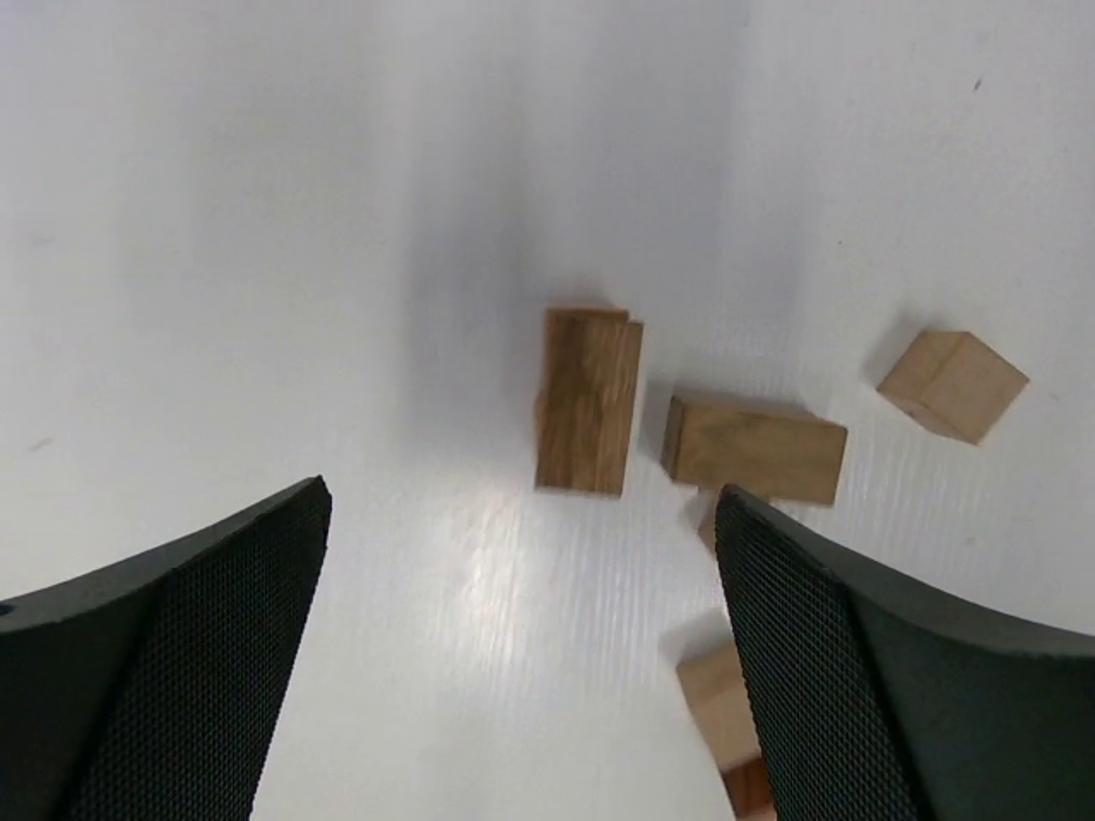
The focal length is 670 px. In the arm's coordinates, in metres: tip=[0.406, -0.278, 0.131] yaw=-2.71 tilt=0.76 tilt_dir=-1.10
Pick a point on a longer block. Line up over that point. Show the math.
Longer block: at (591, 346)
Where the gripper would land: (538, 441)
Error right in the image ~ 0.017 m
Error up in the image ~ 0.032 m
Image right, in the arm's axes = (cos(yaw), sin(yaw)) = (cos(-2.71), sin(-2.71)) = (-0.908, -0.418)
Image up, in the arm's axes = (-sin(yaw), cos(yaw)) = (0.418, -0.908)
Move = error right * image right + error up * image up = 0.017 * (-0.908, -0.418) + 0.032 * (0.418, -0.908) = (-0.002, -0.036) m
Target = tip + move = (0.406, -0.278) + (-0.002, -0.036) = (0.404, -0.314) m
Length of the move = sqrt((-0.002)**2 + (-0.036)**2) = 0.036 m
Already lined up (within 0.02 m)? 0.036 >= 0.02, so no
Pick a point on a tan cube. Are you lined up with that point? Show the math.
Tan cube: at (952, 383)
Where the gripper would land: (538, 441)
Error right in the image ~ 0.144 m
Error up in the image ~ 0.019 m
Image right, in the arm's axes = (cos(yaw), sin(yaw)) = (cos(-2.71), sin(-2.71)) = (-0.908, -0.418)
Image up, in the arm's axes = (-sin(yaw), cos(yaw)) = (0.418, -0.908)
Move = error right * image right + error up * image up = 0.144 * (-0.908, -0.418) + 0.019 * (0.418, -0.908) = (-0.123, -0.077) m
Target = tip + move = (0.406, -0.278) + (-0.123, -0.077) = (0.283, -0.355) m
Length of the move = sqrt((-0.123)**2 + (-0.077)**2) = 0.145 m
Lined up (within 0.02 m)? 0.145 >= 0.02, so no
